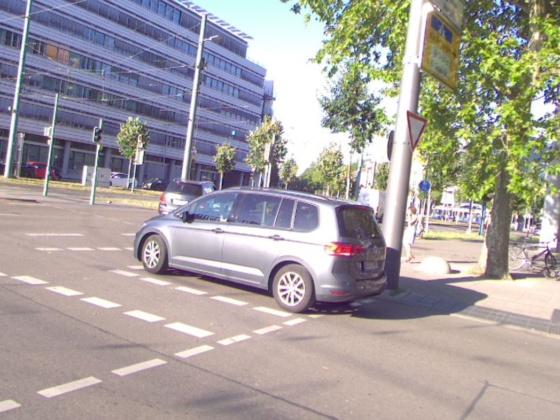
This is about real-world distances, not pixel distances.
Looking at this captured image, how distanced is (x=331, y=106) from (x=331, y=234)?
17.8 metres

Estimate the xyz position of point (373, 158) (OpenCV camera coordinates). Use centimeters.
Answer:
(862, -456, 4880)

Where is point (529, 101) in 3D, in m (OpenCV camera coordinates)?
(6.19, -2.59, 13.24)

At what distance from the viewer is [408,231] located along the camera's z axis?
15115 mm

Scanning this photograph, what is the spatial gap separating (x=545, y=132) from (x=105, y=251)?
31.0 ft

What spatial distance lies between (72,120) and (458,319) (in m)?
57.9

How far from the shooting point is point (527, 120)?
13.3 m

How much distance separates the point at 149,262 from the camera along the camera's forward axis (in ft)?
29.1

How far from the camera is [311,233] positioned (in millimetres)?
7290

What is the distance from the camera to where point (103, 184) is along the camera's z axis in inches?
1658

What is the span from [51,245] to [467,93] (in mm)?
9673

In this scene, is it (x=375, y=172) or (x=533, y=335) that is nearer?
(x=533, y=335)

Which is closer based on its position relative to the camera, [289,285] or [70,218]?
[289,285]

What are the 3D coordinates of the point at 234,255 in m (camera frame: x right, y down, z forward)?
(-0.68, 0.65, 7.89)

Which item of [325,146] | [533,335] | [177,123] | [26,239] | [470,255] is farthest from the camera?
[177,123]

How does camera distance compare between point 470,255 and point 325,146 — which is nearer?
point 470,255

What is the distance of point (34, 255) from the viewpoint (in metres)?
9.09

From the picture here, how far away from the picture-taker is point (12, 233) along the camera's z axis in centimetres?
1140

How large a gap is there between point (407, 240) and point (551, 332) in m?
6.61

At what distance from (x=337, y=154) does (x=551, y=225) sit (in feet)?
71.9

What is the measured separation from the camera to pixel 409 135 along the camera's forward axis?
10.0 meters

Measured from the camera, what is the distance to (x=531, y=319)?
364 inches

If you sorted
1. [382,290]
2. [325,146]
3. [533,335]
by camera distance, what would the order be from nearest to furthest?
[382,290] < [533,335] < [325,146]
